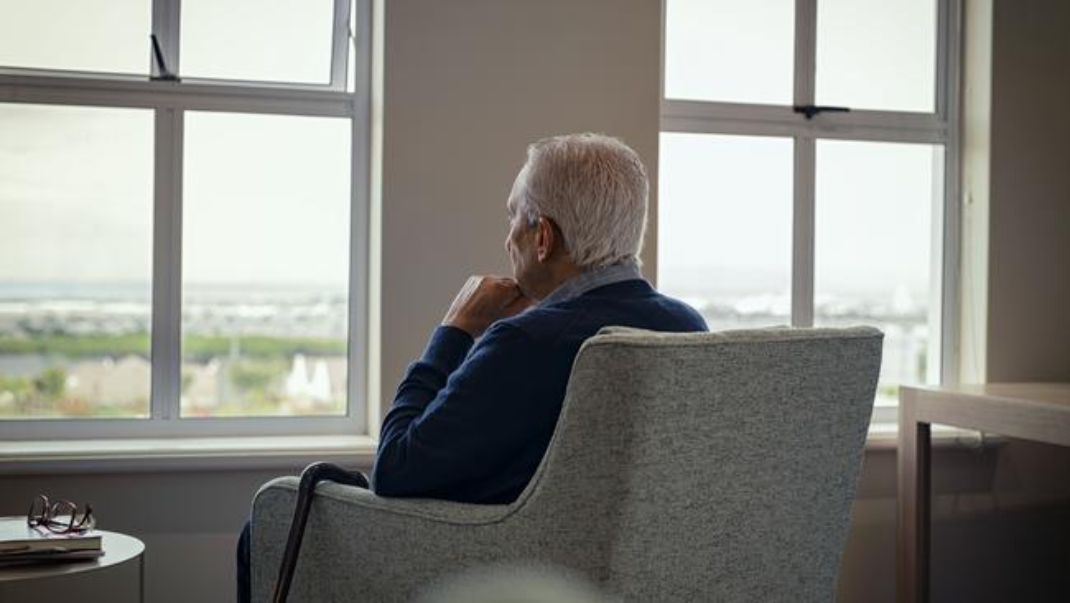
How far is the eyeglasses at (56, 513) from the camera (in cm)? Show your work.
Endpoints: (28, 508), (95, 525)
Physical size ≈ 13.6 cm
Size in pixels = sqrt((95 - 28)^2 + (525 - 508)^2) = 69 px
Focal length ≈ 1270 px
Distance from the camera = focal length * physical size / size in pixels = 1270 * 13.6 / 69 = 250.3 cm
